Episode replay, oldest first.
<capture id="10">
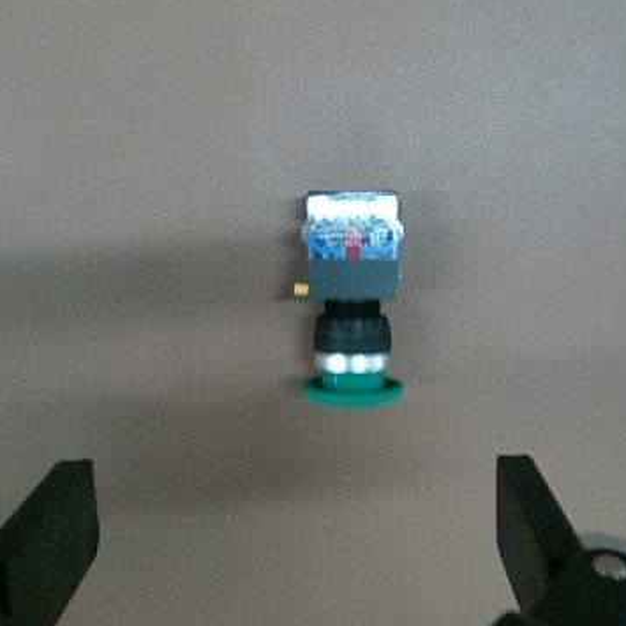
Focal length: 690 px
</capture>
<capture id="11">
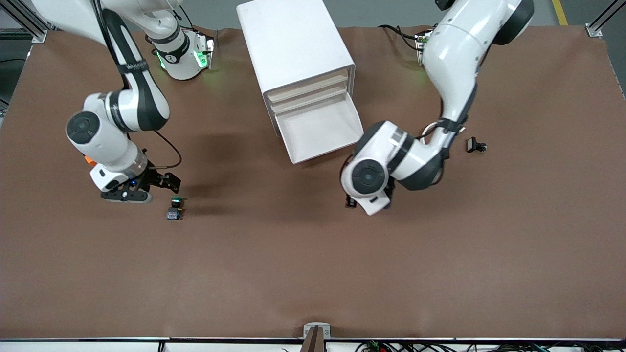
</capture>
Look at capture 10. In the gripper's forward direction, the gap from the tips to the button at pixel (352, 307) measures 86 millimetres.
